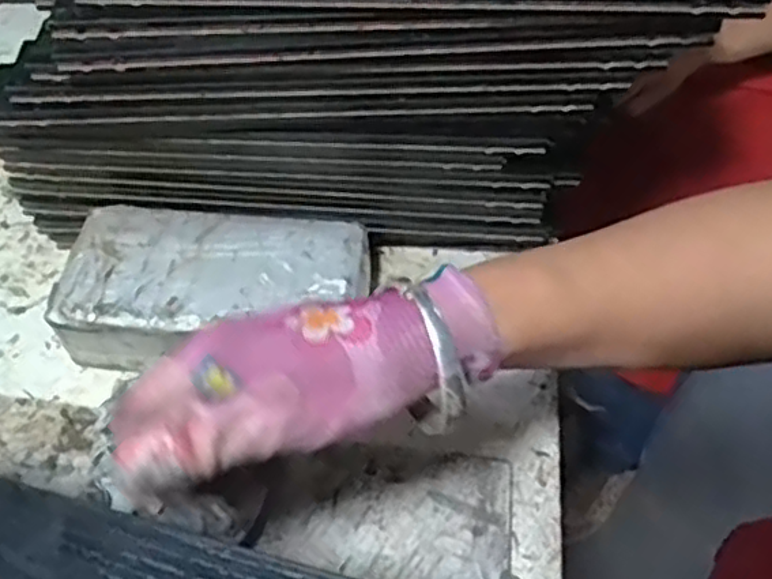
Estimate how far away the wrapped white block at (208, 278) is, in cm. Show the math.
Edge pixels: (61, 272), (367, 294)
Physical size: about 21.1 cm
Apparent size = sqrt((367 - 61)^2 + (294 - 272)^2) = 307 px
Focal length: about 800 px
Depth = focal length * physical size / apparent size = 800 * 21.1 / 307 = 55.0 cm
